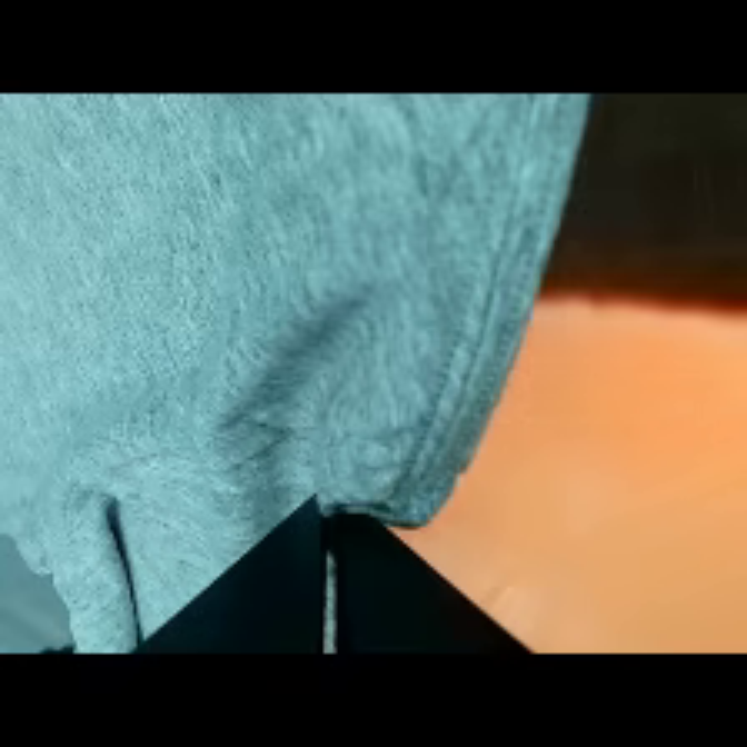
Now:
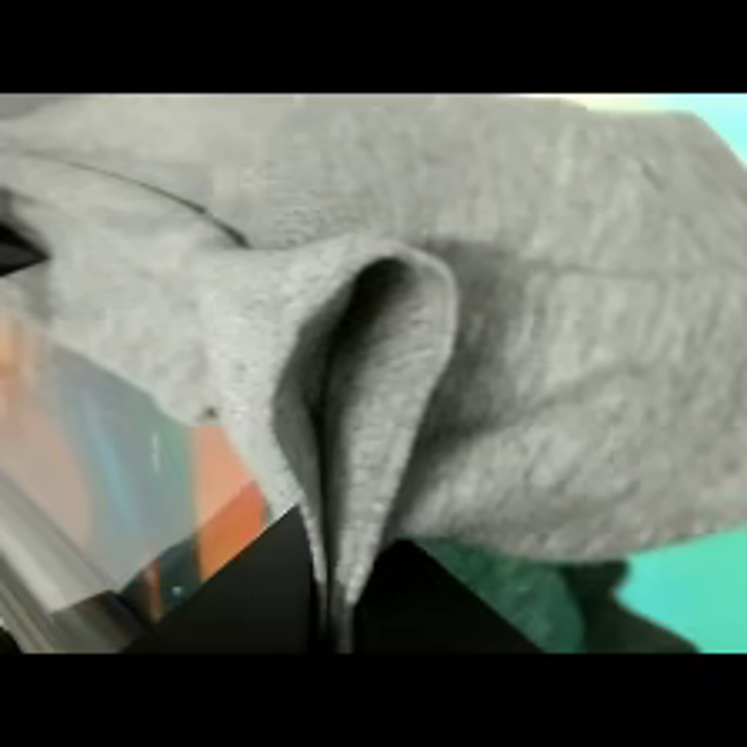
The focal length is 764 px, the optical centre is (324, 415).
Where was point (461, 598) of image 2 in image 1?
on the gripper
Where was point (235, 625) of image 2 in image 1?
on the gripper
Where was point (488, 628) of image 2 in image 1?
on the gripper
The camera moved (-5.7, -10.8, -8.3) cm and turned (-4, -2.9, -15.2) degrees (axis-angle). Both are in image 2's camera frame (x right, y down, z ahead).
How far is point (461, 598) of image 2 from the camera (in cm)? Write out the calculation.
Same point in image 1: it moves with the camera, so can't triangulate
Estimated depth ≈ 13.9 cm
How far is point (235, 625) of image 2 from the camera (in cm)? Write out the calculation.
Same point in image 1: it moves with the camera, so can't triangulate
Estimated depth ≈ 12.9 cm
